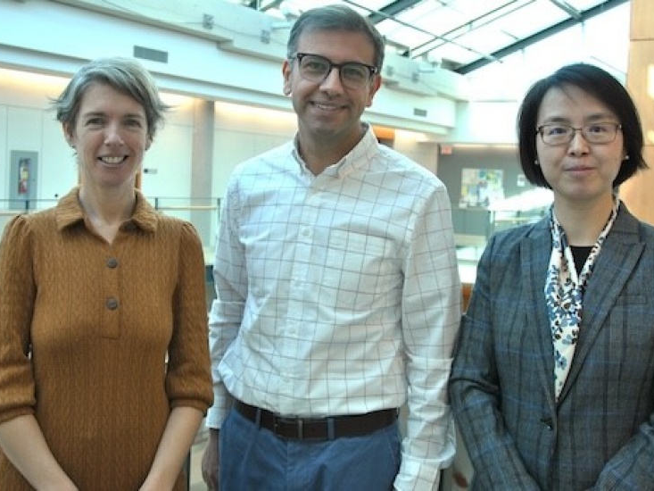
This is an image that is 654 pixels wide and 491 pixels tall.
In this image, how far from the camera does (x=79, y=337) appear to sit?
4.95ft

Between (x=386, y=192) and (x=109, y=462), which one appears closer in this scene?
(x=109, y=462)

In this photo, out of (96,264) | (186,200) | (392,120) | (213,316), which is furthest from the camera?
(392,120)

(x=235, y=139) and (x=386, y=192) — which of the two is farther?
(x=235, y=139)

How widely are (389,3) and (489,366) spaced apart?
16231mm

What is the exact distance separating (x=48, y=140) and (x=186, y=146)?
3.32 meters

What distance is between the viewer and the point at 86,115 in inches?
62.2

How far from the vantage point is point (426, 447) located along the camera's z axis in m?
1.86

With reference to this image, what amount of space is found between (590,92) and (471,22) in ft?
62.6

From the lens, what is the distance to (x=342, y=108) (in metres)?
1.85

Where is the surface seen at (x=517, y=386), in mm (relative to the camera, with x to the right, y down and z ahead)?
(431, 317, 1712)

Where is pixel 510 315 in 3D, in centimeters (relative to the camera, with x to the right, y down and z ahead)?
(42, 16, 173)

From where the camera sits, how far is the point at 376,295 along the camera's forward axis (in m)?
1.88

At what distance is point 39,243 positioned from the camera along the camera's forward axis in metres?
1.53

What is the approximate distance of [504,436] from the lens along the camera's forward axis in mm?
1726

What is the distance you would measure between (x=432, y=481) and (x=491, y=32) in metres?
20.4

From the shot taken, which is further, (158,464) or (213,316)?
(213,316)

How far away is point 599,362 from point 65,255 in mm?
1121

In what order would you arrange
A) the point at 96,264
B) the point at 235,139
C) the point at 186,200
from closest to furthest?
1. the point at 96,264
2. the point at 186,200
3. the point at 235,139

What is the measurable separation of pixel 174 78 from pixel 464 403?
12217 mm

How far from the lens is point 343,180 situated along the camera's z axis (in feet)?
6.39

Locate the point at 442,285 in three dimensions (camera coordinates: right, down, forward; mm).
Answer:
(283, 97, 1854)

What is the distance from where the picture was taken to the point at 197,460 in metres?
2.37
